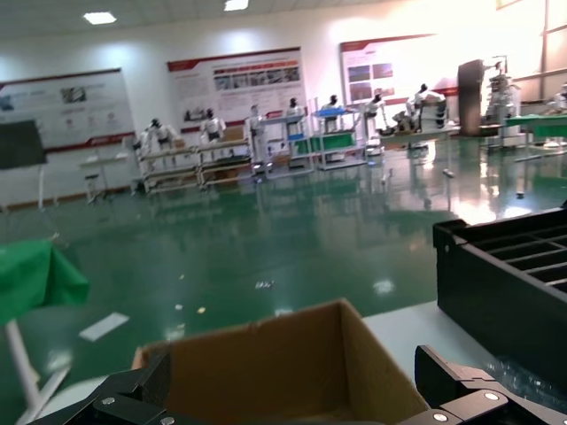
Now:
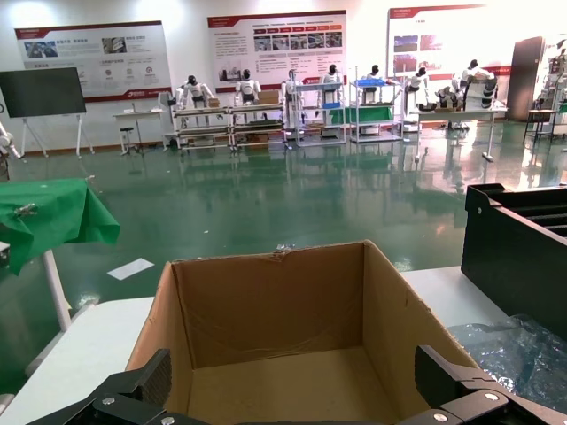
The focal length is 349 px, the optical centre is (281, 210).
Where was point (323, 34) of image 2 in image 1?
[281, 70]
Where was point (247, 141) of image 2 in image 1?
[216, 178]
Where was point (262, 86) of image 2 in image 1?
[226, 123]
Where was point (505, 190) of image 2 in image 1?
[467, 225]
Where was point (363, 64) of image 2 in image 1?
[322, 95]
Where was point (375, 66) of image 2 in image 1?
[333, 96]
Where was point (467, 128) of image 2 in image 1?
[426, 147]
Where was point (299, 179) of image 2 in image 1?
[271, 211]
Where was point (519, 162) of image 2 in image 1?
[478, 175]
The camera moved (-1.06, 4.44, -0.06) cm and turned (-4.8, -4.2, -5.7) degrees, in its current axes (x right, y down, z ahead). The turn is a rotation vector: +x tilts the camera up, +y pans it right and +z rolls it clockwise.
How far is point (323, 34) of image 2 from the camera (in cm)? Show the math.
In image 1: (281, 70)
Lens distortion: small
Without the rotation = (281, 70) rotated by (4.8, 4.2, 5.7) degrees = (323, 36)
Parallax in y = 36 - 34 = 2 px, too small to triangulate
Depth by eye ≈ 691.6 cm
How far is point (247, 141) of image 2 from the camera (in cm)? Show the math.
In image 1: (216, 178)
Lens distortion: small
Without the rotation = (216, 178) rotated by (4.8, 4.2, 5.7) degrees = (246, 144)
Parallax in y = 144 - 141 = 3 px, too small to triangulate
Depth by eye ≈ 661.5 cm
